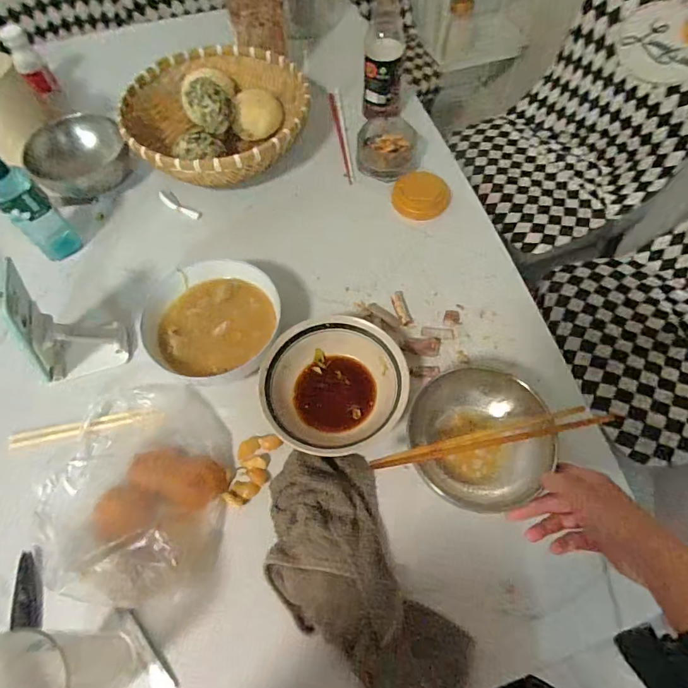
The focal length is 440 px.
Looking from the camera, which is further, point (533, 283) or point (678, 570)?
point (533, 283)

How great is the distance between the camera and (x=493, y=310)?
2.031 feet

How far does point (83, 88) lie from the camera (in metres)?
0.896

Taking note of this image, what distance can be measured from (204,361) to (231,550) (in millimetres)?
221

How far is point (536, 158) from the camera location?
1137mm

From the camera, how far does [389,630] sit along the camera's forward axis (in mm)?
424

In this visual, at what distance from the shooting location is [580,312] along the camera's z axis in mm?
929

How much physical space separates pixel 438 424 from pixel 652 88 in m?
0.946

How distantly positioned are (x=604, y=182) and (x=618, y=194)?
1.92 inches

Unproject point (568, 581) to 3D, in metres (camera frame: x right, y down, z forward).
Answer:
(0.233, 0.246, 0.458)

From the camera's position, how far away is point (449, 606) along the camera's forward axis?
0.454 m

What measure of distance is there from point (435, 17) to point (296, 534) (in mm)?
1750

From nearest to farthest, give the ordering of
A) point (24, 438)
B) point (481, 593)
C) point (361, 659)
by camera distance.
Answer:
1. point (361, 659)
2. point (481, 593)
3. point (24, 438)

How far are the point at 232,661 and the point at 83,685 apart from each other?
0.525 feet

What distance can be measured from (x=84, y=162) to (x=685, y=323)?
3.825 ft

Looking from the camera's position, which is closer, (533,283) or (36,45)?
(533,283)

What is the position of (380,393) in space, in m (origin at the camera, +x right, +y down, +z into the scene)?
(0.044, 0.061, 0.539)

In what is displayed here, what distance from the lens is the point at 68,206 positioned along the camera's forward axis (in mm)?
721

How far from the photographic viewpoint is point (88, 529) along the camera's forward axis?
48.2 centimetres

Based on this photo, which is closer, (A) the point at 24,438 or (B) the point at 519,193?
(A) the point at 24,438

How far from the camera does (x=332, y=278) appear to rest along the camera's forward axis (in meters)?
0.654

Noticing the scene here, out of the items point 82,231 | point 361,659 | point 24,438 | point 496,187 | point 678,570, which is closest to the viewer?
point 678,570

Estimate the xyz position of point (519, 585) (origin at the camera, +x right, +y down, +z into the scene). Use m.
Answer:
(0.183, 0.252, 0.460)
